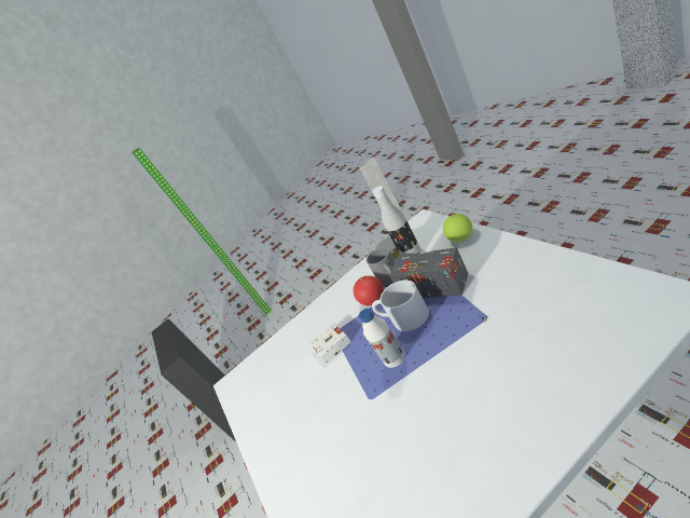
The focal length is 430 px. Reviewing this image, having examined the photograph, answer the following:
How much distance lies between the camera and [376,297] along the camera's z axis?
1114mm

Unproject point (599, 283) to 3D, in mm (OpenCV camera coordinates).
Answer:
(501, 48, 854)

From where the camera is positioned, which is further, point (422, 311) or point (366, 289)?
point (366, 289)

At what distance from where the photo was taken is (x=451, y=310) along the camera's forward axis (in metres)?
1.00

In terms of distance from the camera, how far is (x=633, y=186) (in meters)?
2.27

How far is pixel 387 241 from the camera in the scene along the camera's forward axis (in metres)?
1.29

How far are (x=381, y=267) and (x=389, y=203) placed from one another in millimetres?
168

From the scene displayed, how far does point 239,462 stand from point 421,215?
1562 mm

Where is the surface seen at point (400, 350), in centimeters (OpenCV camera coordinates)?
(12.1, 19.8, 94.3)

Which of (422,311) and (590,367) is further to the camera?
(422,311)

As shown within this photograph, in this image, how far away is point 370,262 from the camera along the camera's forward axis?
3.894ft

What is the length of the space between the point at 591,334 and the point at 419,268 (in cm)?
38.0

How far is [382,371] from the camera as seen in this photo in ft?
3.13

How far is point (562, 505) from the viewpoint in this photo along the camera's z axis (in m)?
1.35

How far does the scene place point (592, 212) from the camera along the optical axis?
2275 mm

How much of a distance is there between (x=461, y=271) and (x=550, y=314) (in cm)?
23.1

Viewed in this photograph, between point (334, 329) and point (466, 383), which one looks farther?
point (334, 329)
